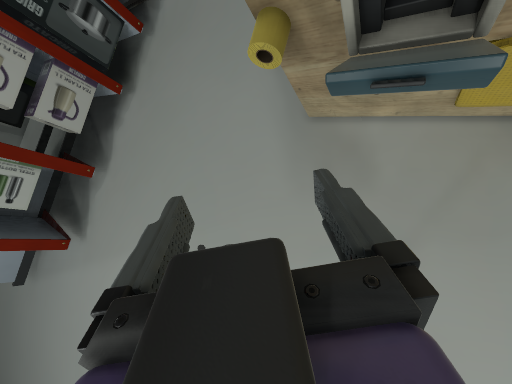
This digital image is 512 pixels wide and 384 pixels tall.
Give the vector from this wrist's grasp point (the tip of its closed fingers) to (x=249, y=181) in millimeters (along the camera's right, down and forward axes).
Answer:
(-16, -38, 505)

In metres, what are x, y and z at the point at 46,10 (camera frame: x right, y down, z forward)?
(-0.851, -0.737, 0.857)

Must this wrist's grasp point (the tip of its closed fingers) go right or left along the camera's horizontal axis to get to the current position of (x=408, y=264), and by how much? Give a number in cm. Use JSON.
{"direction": "right", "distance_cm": 5.8}

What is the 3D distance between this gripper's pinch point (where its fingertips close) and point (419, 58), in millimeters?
192

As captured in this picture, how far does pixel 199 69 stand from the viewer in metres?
0.913

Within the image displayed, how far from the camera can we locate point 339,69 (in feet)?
0.698

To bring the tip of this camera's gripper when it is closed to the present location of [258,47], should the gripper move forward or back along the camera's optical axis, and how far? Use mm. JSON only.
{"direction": "forward", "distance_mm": 160}

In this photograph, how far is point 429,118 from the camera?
1.518ft

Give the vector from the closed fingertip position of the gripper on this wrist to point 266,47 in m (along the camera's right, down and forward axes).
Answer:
(0.020, -0.220, 0.156)

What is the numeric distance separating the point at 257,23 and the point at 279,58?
0.058 m

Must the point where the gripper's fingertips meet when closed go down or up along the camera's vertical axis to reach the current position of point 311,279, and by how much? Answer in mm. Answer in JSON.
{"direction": "down", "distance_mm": 23}

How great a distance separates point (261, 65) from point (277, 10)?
2.90 inches

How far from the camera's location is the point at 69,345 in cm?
96.8

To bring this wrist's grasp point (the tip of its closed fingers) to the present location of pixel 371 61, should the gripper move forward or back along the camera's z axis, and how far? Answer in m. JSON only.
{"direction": "forward", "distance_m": 0.059}

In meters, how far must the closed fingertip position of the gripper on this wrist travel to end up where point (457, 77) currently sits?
0.190

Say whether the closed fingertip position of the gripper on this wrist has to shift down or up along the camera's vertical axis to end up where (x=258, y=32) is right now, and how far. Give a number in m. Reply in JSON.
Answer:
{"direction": "up", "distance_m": 0.240}

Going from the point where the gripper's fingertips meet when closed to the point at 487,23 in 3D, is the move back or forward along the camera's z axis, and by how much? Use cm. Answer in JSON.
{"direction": "forward", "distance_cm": 3.9}

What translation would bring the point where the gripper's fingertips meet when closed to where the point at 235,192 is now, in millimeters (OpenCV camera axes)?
(-62, -3, 523)

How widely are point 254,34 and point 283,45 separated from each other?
0.046 meters

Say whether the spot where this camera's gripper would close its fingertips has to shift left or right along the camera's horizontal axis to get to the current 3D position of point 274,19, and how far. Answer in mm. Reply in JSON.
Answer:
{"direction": "right", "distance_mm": 31}
